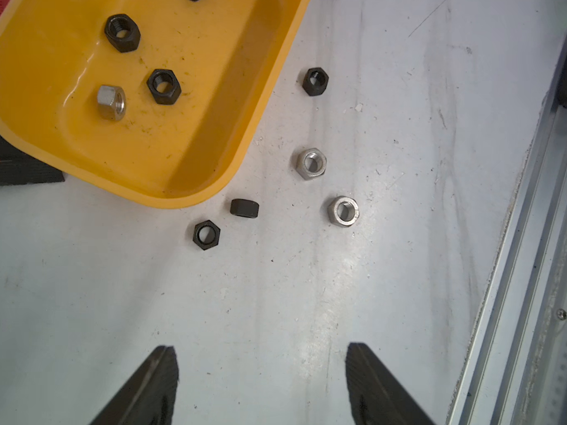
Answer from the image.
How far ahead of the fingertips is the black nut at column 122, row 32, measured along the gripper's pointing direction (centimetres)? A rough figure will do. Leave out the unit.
20

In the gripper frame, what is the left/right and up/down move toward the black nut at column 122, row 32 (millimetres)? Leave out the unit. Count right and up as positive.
-105, 98

